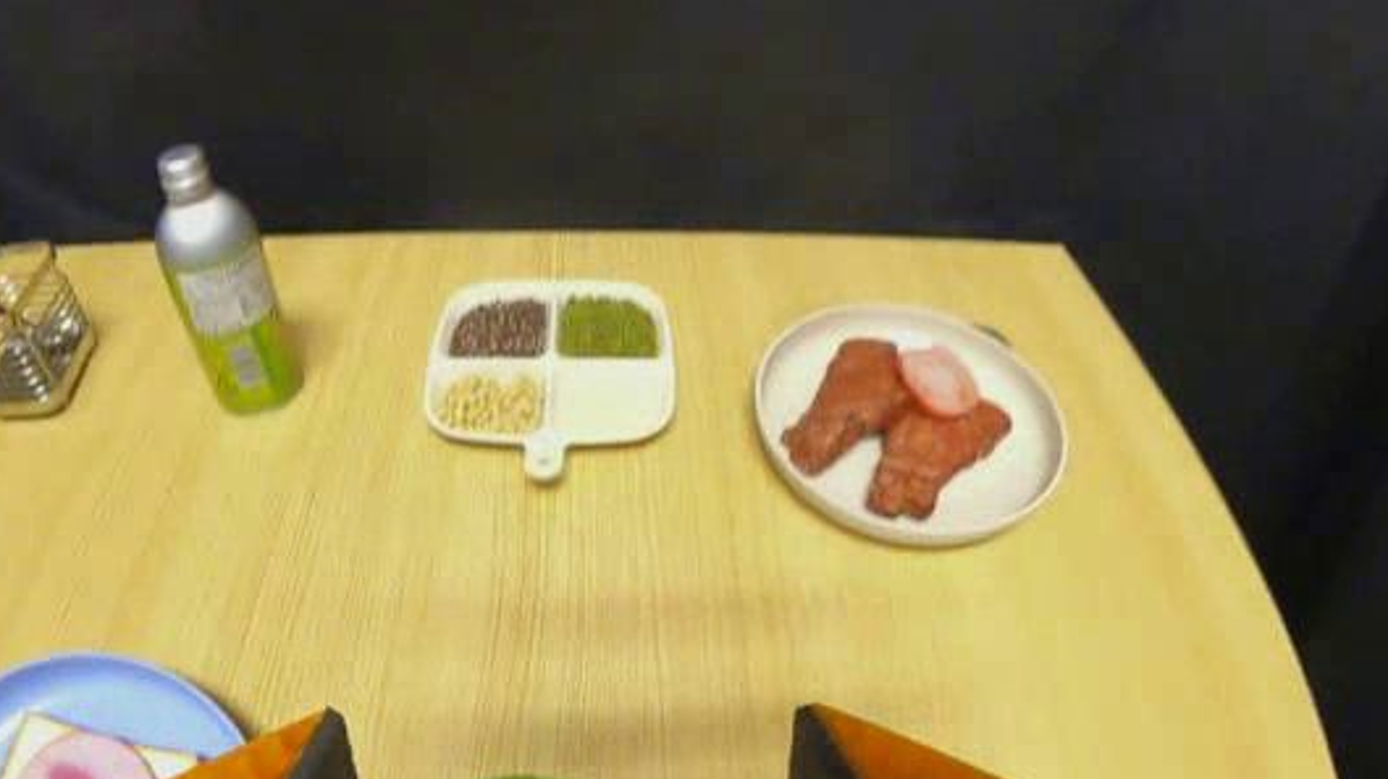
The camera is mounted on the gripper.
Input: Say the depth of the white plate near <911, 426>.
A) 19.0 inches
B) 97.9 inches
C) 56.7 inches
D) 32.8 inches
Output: A
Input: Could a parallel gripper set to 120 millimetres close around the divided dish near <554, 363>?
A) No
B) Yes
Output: A
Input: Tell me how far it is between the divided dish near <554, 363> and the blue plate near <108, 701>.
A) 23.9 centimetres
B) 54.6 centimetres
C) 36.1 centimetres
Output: C
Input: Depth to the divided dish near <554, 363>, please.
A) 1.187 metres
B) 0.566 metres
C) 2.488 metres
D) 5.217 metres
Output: B
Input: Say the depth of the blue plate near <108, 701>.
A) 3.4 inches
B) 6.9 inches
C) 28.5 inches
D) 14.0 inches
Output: D
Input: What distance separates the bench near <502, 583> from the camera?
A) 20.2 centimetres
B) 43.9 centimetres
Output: B
